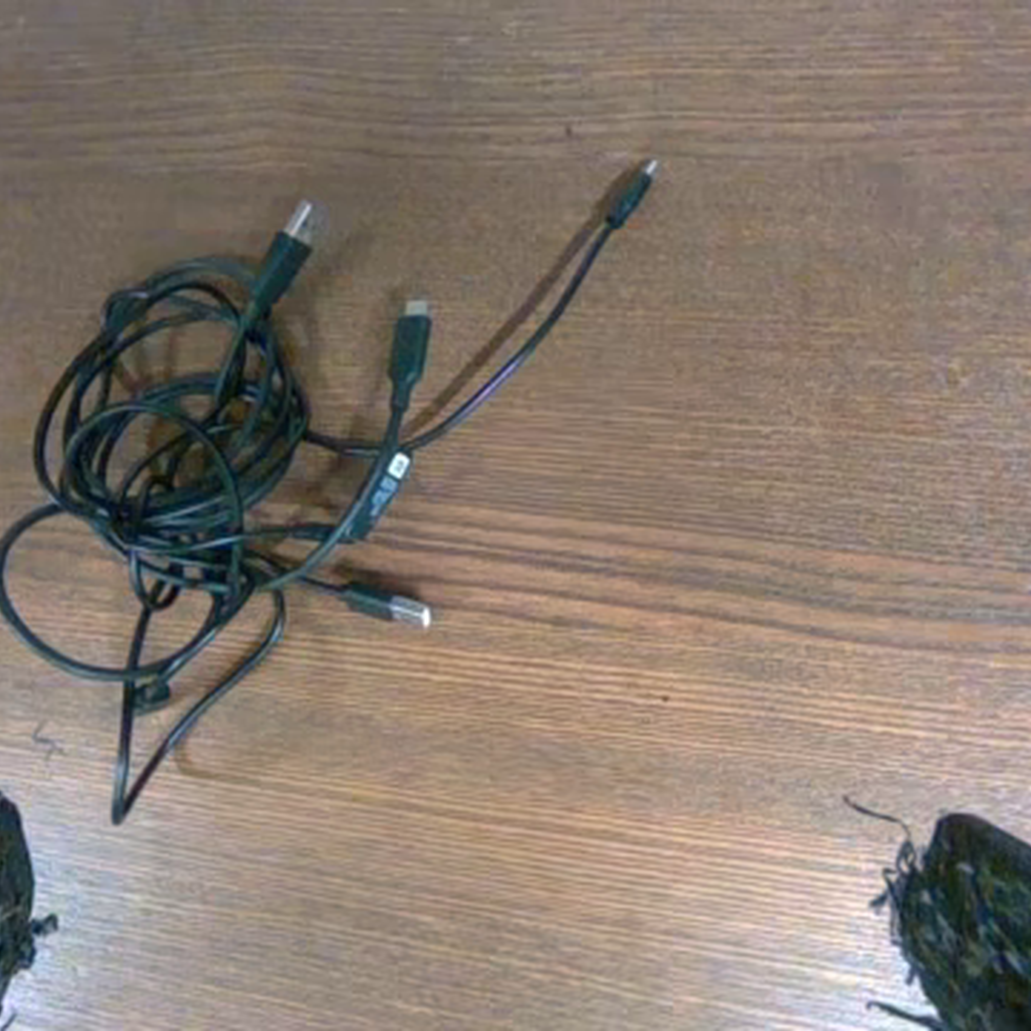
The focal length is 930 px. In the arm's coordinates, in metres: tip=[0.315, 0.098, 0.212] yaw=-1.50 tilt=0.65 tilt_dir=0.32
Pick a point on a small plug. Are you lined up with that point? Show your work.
Small plug: at (365, 599)
Spot straight below the gripper: (602, 747)
Offset right in the picture ≈ -0.082 m
Offset up in the picture ≈ 0.048 m
Picture right, in the arm's axes = (cos(yaw), sin(yaw)) = (cos(-1.50), sin(-1.50)) = (0.071, -0.997)
Picture up, in the arm's axes = (-sin(yaw), cos(yaw)) = (0.997, 0.071)
Move = offset right · picture right + offset up · picture up = -0.082 · (0.071, -0.997) + 0.048 · (0.997, 0.071) = (0.042, 0.085) m
Target = tip + move = (0.315, 0.098) + (0.042, 0.085) = (0.357, 0.183) m
Length of the move = √(0.042² + 0.085²) = 0.095 m
Lined up (within 0.02 m)? 0.095 ≥ 0.02, so no
